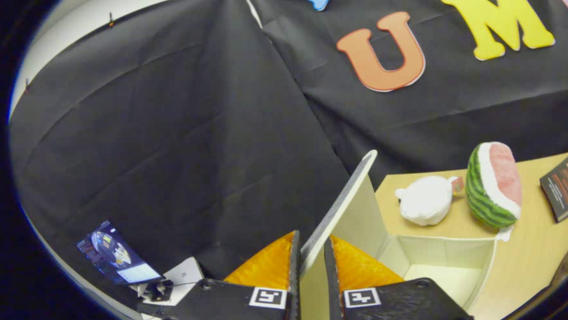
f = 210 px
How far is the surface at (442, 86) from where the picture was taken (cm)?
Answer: Estimated at 50.2 cm.
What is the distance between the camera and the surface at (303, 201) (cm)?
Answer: Around 91.2 cm.
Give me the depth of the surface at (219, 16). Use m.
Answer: It's 0.724 m away.
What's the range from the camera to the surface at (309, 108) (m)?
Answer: That's 0.910 m.
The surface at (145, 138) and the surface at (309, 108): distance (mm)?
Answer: I get 727 mm.
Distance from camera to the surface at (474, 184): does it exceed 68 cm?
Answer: Nope.
